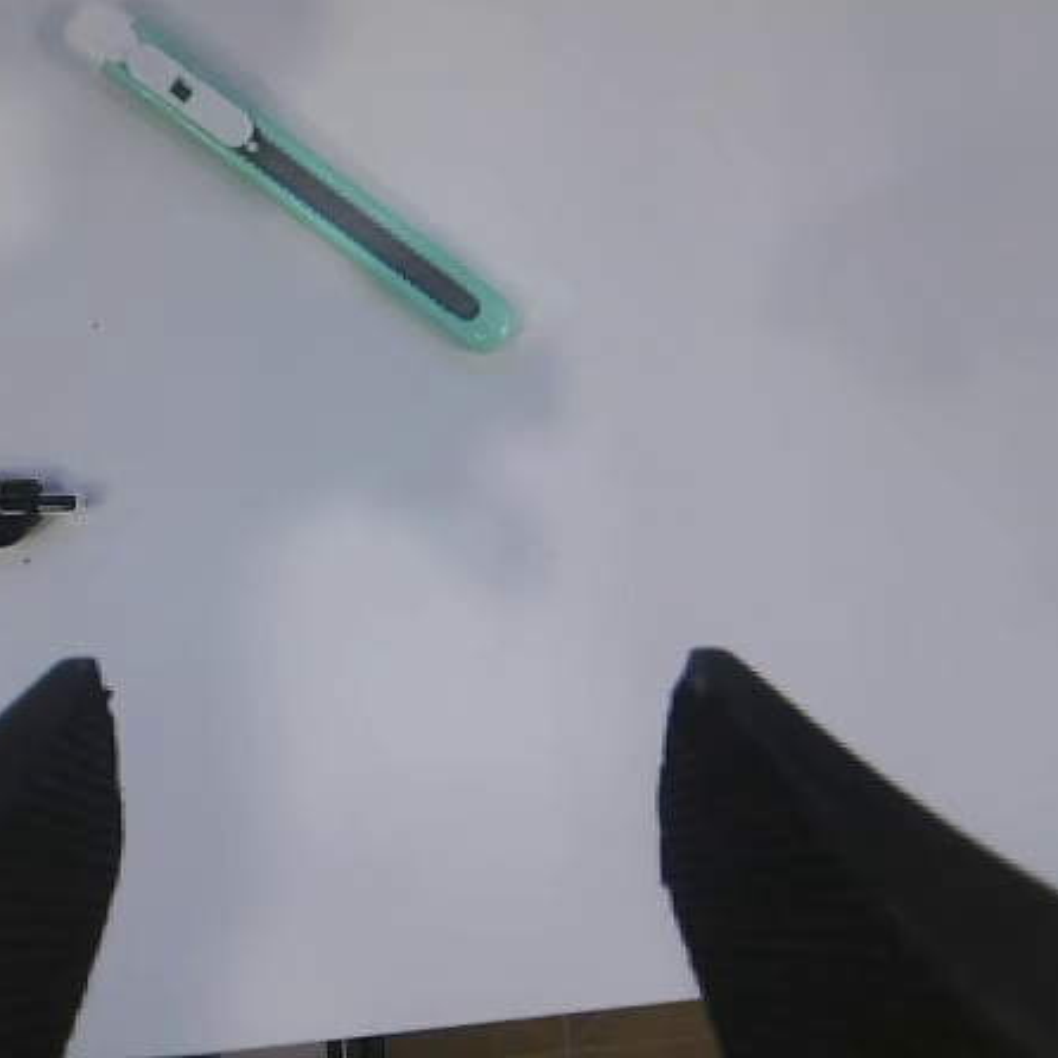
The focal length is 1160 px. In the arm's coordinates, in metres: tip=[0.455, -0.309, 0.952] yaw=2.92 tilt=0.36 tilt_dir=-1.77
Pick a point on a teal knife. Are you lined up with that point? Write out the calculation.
Teal knife: at (290, 171)
Spot straight below the gripper: (377, 503)
Gap right in the picture ≈ -0.021 m
Gap up in the picture ≈ 0.079 m
Picture right, in the arm's axes = (cos(yaw), sin(yaw)) = (cos(2.92), sin(2.92)) = (-0.976, 0.220)
Picture up, in the arm's axes = (-sin(yaw), cos(yaw)) = (-0.220, -0.976)
Move = gap right * picture right + gap up * picture up = -0.021 * (-0.976, 0.220) + 0.079 * (-0.220, -0.976) = (0.003, -0.082) m
New position = tip + move = (0.455, -0.309) + (0.003, -0.082) = (0.458, -0.391) m
Length of the move = sqrt(0.003^2 + (-0.082)^2) = 0.082 m
Lined up (within 0.02 m)? 0.082 >= 0.02, so no
